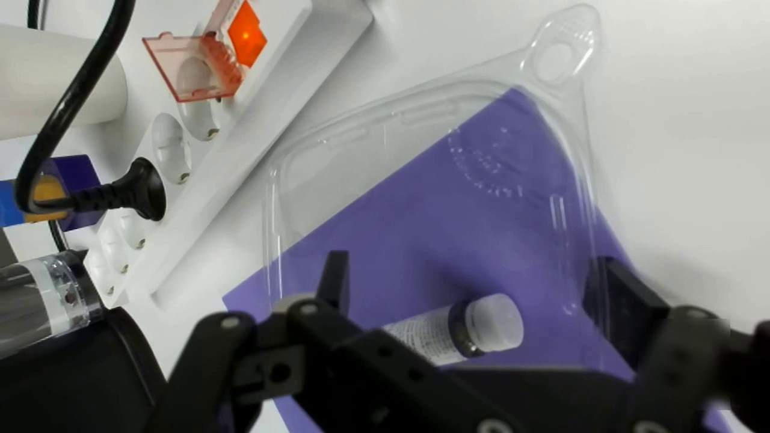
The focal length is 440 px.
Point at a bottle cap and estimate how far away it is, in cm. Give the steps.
Position in the image: (493, 316)
Edge pixels: (488, 296), (501, 350)
Apparent size = sqrt((501 - 488)**2 + (350 - 296)**2) = 56 px
Physical size ~ 2.2 cm
Distance from the camera = focal length * physical size / apparent size = 440 * 2.2 / 56 = 17.3 cm
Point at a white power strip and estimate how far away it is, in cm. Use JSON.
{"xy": [209, 137], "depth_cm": 22.8}
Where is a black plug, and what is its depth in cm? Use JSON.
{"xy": [135, 191], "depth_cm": 26.1}
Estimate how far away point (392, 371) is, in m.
0.086
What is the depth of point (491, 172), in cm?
18.2
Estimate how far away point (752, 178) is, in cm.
13.5
